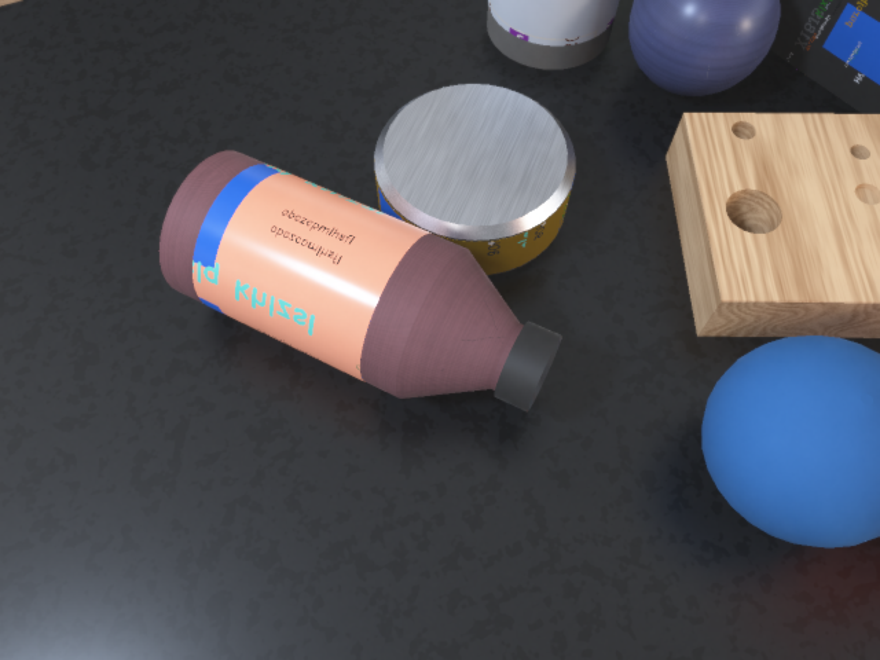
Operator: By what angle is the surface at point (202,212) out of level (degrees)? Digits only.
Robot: 21
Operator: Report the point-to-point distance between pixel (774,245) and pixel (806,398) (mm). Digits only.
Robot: 91
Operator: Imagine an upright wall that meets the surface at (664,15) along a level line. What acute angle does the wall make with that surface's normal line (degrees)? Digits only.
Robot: 63
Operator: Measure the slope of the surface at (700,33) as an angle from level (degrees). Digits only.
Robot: 63
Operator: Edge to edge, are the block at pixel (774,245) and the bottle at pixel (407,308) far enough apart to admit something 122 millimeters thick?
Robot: no
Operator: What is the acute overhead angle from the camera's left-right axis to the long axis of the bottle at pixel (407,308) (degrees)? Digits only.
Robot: 27
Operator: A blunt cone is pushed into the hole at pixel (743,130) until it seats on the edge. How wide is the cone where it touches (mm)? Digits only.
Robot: 11
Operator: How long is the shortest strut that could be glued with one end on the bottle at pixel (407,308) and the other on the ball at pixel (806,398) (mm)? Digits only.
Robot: 55
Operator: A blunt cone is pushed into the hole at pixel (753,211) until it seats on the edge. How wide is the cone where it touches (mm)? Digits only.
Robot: 23
